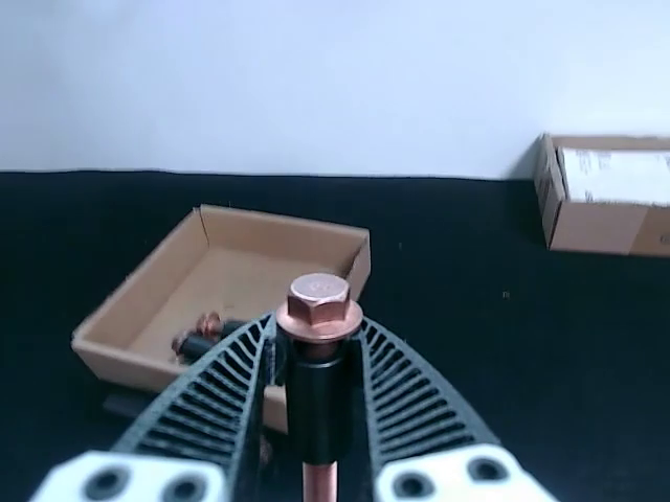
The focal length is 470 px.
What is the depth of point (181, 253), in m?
0.40
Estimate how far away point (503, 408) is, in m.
0.30
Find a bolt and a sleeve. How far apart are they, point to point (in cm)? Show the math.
Bolt: pixel (320, 304), depth: about 11.9 cm
Sleeve: pixel (317, 403), depth: about 12.5 cm
Difference across the image: about 2.7 cm
Depth difference = 12.5 - 11.9 = 0.6 cm
Total distance = sqrt(difference across the image^2 + depth difference^2) = sqrt(2.7^2 + 0.6^2) = 2.8 cm
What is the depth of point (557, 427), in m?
0.29
